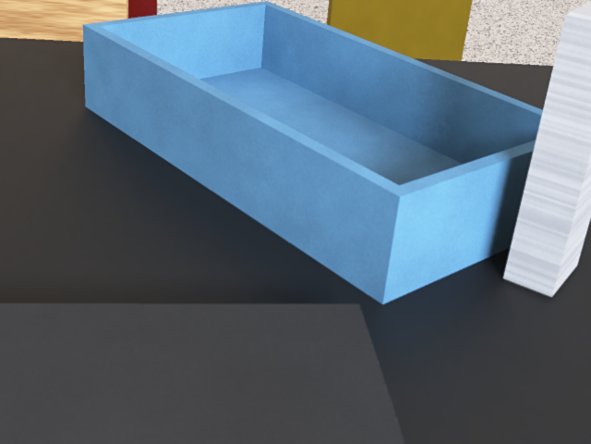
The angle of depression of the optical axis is 28 deg.
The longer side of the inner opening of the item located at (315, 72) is 0.17 meters.
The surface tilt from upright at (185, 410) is 90 deg.
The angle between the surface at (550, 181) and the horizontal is 90 deg.
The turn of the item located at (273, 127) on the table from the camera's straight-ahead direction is 43 deg.
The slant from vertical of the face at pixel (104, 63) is 0 deg.
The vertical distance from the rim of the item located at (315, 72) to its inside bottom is 0.03 meters.
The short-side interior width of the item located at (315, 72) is 0.08 meters.
